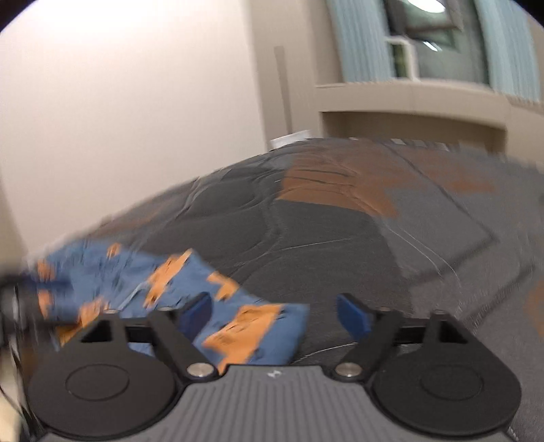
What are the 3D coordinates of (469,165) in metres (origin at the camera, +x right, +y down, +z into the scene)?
(0.654, -0.246, 0.635)

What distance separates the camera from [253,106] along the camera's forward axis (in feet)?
6.192

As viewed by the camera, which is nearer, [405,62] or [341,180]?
[341,180]

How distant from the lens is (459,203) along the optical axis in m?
0.400

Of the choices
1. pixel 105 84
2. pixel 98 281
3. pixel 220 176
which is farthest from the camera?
pixel 105 84

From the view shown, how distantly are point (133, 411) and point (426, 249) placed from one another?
1.129 ft

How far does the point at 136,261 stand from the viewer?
1.068 feet

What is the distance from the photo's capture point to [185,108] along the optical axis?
1.449 metres

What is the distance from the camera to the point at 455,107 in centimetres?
110.6

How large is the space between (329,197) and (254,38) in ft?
6.493

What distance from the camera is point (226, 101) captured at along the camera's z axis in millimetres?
1683

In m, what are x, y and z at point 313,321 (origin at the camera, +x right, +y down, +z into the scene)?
(0.036, 0.077, 0.224)

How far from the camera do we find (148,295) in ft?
0.809

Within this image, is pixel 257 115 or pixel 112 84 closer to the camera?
pixel 112 84

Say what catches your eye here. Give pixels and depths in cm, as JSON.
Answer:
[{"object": "pants", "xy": [177, 292], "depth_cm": 25.5}, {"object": "white wall", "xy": [136, 102], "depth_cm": 119.0}]

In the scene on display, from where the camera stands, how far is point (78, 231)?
111.4 cm

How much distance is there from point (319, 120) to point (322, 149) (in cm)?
91.1

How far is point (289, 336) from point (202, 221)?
340mm
